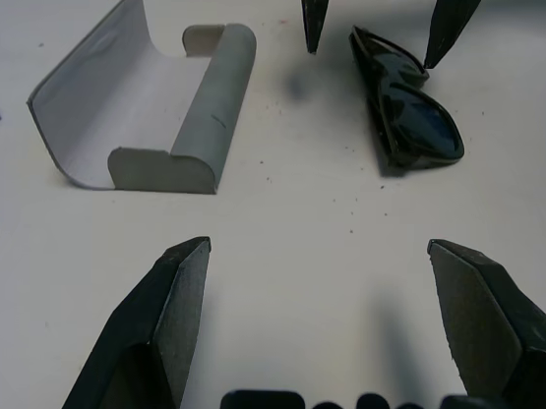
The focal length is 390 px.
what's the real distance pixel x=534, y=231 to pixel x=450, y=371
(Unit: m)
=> 0.084 m
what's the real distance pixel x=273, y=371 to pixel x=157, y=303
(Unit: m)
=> 0.070 m
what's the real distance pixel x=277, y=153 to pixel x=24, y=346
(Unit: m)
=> 0.150 m
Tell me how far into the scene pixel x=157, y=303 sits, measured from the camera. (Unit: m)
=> 0.086 m
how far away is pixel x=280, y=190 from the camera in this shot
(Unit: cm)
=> 20.1 cm
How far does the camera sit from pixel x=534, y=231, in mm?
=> 172 mm
